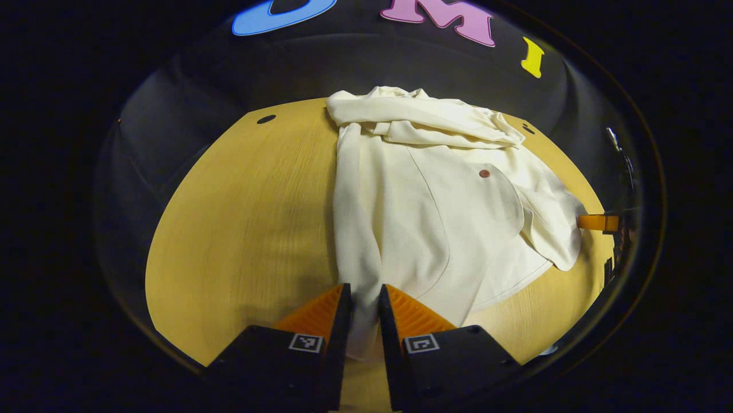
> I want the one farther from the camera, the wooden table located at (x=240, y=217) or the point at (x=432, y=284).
The wooden table located at (x=240, y=217)
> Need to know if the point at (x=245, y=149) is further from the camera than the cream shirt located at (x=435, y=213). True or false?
True
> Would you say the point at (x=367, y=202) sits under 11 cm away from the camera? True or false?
False
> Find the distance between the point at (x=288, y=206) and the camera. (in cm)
About 21.0 cm
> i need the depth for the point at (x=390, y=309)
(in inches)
About 3.9 in
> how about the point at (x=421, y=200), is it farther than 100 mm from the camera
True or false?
True
